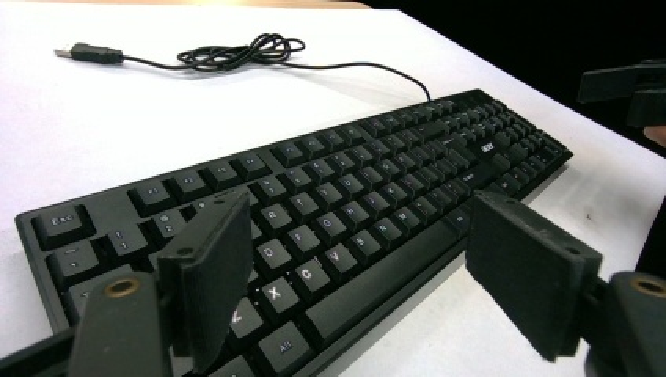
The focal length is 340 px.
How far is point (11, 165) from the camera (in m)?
0.185
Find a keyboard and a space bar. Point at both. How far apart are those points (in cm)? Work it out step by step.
Keyboard: at (362, 186), depth ≈ 21.7 cm
Space bar: at (336, 313), depth ≈ 15.5 cm
Gap in the image plane ≈ 6.1 cm
Depth gap = 21.7 - 15.5 = 6.2 cm
Total distance = √(gap in the image plane² + depth gap²) = √(6.1² + 6.2²) = 8.7 cm
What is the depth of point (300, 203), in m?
0.192
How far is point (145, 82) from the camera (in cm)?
27.2
